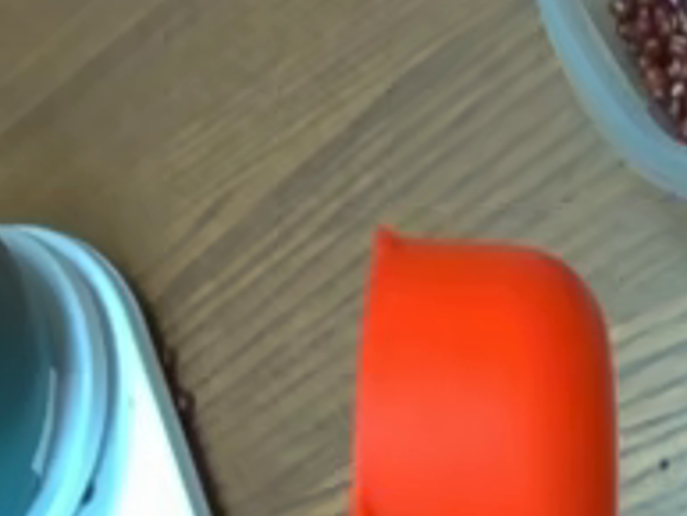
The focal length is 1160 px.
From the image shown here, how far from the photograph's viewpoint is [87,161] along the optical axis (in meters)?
0.478

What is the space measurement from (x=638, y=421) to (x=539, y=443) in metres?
0.223

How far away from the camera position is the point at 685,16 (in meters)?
0.315

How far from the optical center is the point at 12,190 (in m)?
0.495

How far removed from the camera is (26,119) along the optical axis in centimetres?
50.2

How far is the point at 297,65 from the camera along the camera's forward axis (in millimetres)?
436

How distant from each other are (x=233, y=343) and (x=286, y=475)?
0.054 meters

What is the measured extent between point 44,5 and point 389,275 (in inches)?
16.51

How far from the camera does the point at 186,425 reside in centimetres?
41.3

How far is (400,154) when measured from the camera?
15.79 inches

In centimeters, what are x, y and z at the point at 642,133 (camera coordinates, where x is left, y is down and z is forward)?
(-7.2, -2.9, 28.0)

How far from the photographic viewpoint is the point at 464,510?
0.384ft

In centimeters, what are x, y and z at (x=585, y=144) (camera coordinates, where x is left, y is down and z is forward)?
(-7.6, -3.5, 36.7)

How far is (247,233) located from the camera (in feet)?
1.395

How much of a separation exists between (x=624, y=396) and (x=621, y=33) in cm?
10.3

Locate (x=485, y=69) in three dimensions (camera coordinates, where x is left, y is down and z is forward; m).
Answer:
(-0.048, -0.062, 0.394)
